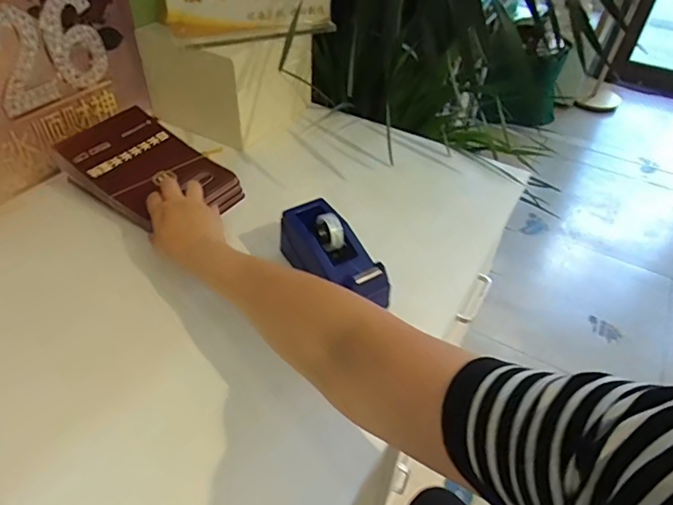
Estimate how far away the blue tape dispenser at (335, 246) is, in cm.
54.7
